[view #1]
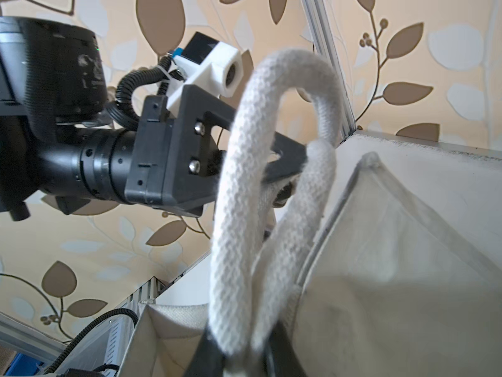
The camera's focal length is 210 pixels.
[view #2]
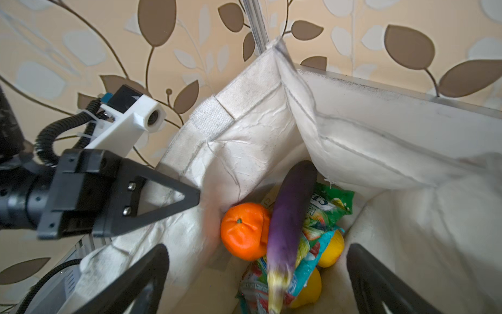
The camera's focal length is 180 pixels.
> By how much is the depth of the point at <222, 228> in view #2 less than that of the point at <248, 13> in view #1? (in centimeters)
24.1
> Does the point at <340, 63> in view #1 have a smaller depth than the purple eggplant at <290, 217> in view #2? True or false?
False
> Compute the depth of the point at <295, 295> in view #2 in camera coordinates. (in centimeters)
20.0
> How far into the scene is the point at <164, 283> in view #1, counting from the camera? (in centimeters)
63.2
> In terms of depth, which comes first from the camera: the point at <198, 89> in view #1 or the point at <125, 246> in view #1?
point at <198, 89> in view #1
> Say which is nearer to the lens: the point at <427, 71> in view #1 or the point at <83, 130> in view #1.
point at <83, 130> in view #1
